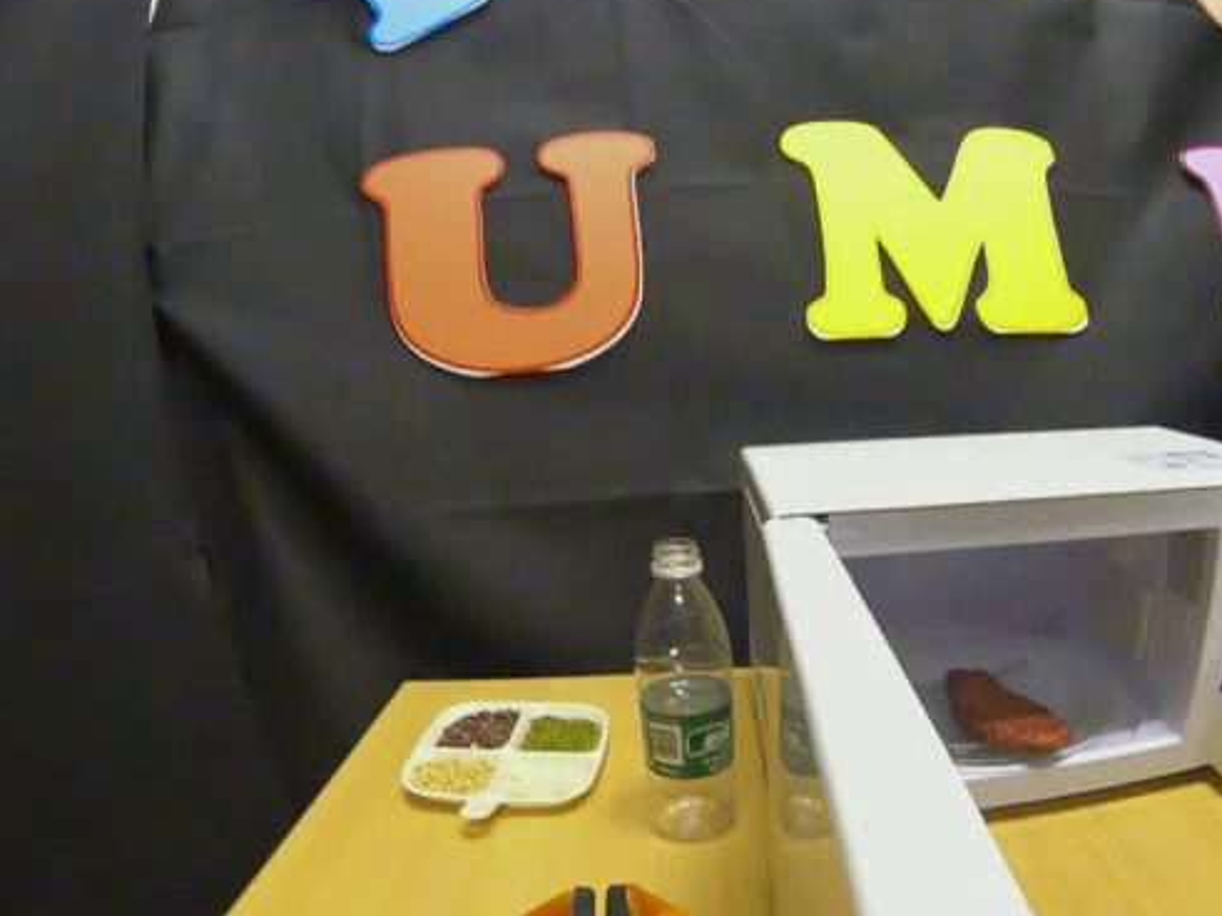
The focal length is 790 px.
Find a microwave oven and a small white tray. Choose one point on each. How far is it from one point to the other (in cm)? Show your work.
Microwave oven: at (1133, 568), depth ≈ 49.2 cm
Small white tray: at (536, 780), depth ≈ 52.9 cm
Offset in the image plane ≈ 46.1 cm
Depth offset = 52.9 - 49.2 = 3.7 cm
Total distance = sqrt(offset in the image plane^2 + depth offset^2) = sqrt(46.1^2 + 3.7^2) = 46.2 cm
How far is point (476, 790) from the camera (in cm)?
51.8
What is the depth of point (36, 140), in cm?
50.6
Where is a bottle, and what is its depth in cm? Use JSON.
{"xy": [680, 648], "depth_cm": 45.4}
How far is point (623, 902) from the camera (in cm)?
13.1
